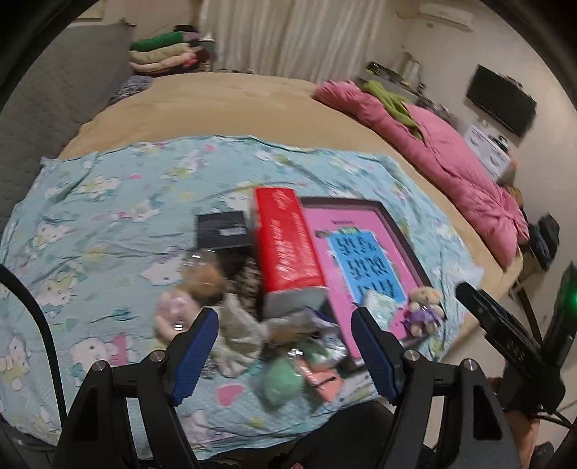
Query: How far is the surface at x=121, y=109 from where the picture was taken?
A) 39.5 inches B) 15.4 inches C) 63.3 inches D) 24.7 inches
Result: D) 24.7 inches
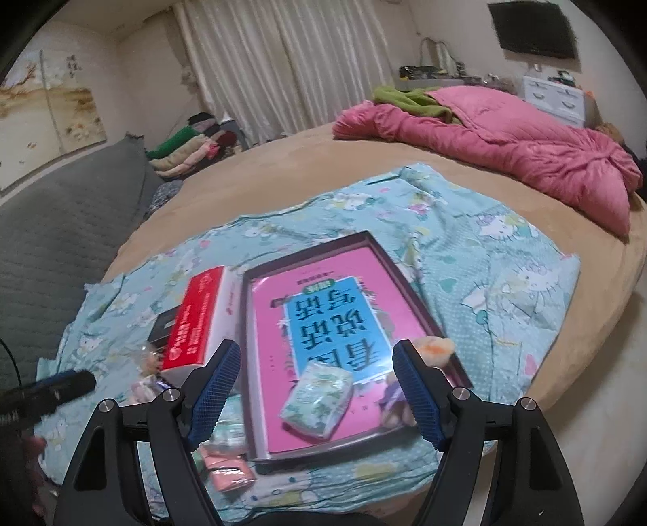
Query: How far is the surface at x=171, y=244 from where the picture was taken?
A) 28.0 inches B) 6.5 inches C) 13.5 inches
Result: A) 28.0 inches
